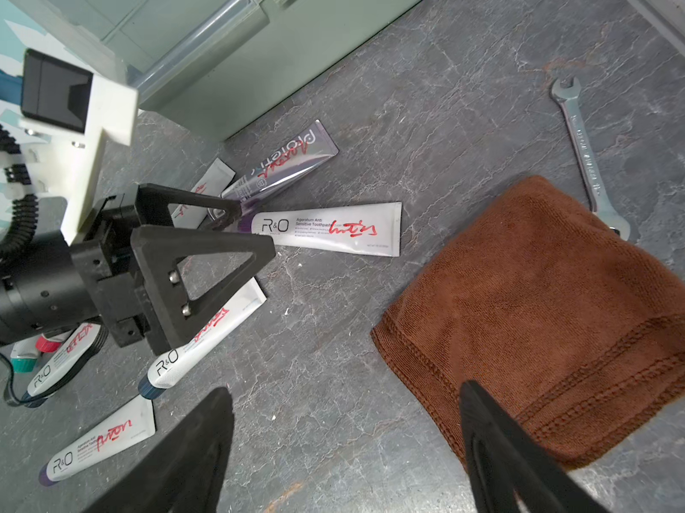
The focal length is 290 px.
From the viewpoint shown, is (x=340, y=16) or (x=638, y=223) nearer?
(x=638, y=223)

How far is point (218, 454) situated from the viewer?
9.1cm

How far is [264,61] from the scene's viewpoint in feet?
1.00

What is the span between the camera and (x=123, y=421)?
350 mm

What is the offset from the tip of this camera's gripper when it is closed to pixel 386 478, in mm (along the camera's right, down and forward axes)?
(35, 120, 142)

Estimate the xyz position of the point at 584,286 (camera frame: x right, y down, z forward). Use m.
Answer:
(0.168, 0.019, 0.199)

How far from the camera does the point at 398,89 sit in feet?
1.02

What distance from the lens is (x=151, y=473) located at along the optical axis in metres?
0.07

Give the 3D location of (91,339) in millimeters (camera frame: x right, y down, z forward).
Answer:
(-352, 108, 406)

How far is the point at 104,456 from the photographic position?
0.34 meters

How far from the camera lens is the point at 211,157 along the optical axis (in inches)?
15.74

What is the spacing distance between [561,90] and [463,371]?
0.24 metres

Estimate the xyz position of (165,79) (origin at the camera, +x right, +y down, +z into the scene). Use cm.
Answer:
(-17.6, -16.5, 28.4)

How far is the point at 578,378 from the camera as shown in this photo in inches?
7.43

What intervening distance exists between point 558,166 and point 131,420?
1.688 feet

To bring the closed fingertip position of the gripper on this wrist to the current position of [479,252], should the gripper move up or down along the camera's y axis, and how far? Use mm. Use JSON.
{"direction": "up", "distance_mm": 52}

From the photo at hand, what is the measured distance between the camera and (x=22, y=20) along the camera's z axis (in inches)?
15.82

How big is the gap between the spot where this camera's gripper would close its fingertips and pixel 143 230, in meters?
0.14

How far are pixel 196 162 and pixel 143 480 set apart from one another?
421mm

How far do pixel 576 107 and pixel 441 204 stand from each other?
0.13m

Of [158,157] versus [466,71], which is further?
[158,157]

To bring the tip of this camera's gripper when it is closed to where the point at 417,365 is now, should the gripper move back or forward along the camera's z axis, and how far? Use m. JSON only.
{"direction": "forward", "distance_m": 0.125}

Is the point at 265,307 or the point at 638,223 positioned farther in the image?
the point at 265,307

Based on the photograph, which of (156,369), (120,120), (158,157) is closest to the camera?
(120,120)

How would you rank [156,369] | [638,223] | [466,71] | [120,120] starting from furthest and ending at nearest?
[156,369] > [466,71] > [638,223] > [120,120]

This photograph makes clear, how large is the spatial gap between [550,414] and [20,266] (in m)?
0.34

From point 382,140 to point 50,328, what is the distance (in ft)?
0.99
